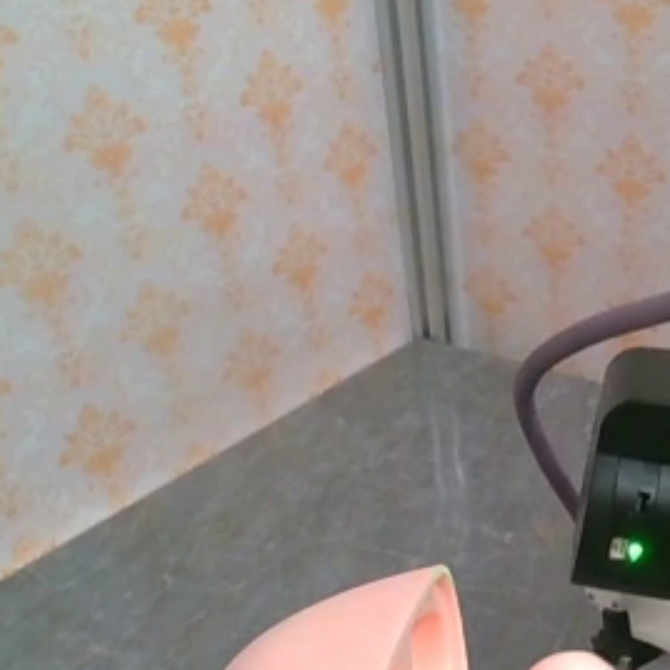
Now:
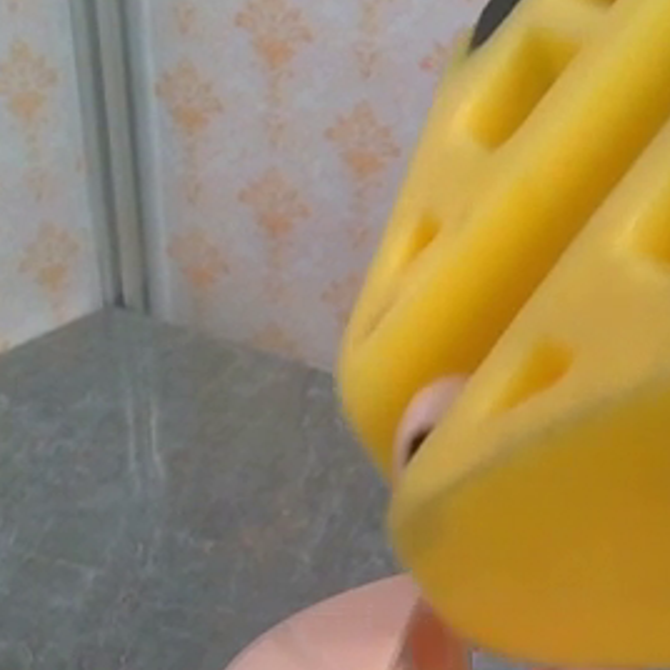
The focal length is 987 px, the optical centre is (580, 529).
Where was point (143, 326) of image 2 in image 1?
[446, 353]
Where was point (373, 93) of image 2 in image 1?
[639, 127]
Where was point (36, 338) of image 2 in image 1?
[362, 370]
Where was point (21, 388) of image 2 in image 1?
[353, 412]
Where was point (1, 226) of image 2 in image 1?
[334, 278]
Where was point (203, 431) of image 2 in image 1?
[500, 440]
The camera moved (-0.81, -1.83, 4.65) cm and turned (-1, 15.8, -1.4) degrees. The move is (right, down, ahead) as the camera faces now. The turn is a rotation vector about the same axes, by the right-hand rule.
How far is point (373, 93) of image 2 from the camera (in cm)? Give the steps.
In image 1: (639, 127)
Lens distortion: small
Corrected for the turn = (639, 127) rotated by (1, -15.8, 1.4) degrees = (373, 96)
Parallax in y = 96 − 93 = 3 px, too small to triangulate
Depth by eye ≈ 67.4 cm
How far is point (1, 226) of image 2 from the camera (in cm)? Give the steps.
In image 1: (334, 278)
Lens distortion: too large to triangulate
Depth by eye ≈ 68.4 cm
